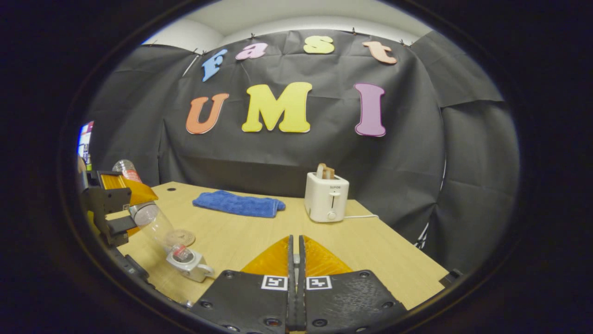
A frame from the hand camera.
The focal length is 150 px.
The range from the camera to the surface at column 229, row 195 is 63 cm.
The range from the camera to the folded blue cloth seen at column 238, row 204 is 57 cm.
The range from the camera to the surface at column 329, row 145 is 64 cm.
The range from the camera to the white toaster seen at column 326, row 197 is 47 cm.
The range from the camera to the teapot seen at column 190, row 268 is 15 cm.
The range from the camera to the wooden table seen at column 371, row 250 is 32 cm.
